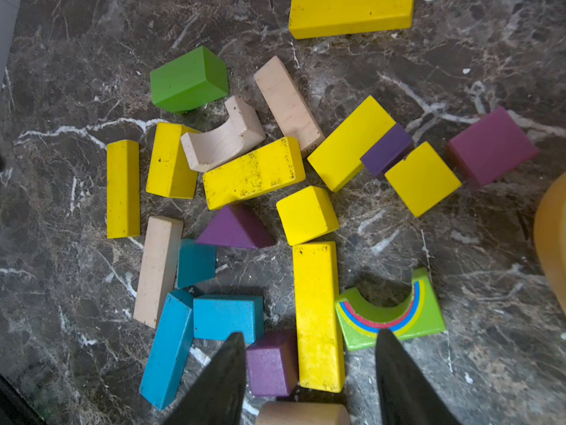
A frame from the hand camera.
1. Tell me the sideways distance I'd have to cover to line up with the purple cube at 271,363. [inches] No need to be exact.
1 left
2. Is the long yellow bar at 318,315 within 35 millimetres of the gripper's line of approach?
no
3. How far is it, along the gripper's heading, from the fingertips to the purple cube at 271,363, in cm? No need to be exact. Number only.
5
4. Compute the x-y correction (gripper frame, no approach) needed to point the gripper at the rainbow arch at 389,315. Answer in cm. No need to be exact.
5 right, then 5 down
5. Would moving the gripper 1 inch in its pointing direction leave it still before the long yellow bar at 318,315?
yes
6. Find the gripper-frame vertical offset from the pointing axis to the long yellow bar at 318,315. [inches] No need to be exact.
3 down
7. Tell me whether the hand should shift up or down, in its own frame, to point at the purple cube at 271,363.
down
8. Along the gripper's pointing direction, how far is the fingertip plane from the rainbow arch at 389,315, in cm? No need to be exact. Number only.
6
